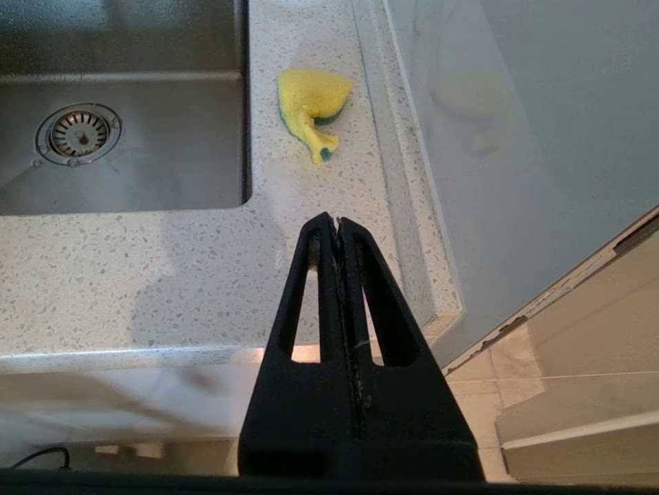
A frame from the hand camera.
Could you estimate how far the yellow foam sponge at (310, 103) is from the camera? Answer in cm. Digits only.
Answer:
35.1
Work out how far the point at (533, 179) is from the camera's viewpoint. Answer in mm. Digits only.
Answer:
195
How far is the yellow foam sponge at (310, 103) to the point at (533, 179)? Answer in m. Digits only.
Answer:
0.204
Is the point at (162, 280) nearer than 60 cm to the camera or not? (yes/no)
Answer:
Yes
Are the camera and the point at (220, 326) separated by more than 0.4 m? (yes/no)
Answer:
No
